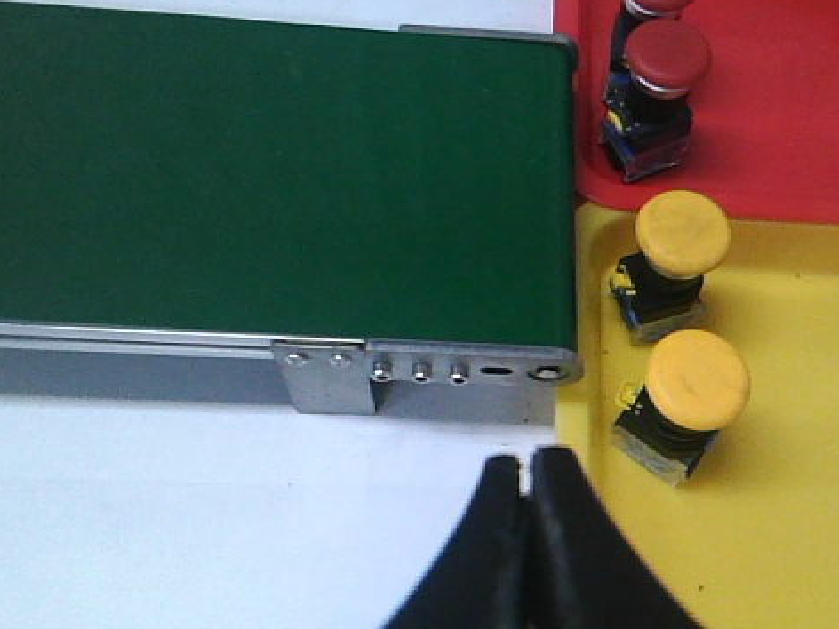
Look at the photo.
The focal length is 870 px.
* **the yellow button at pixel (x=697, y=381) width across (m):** 0.037
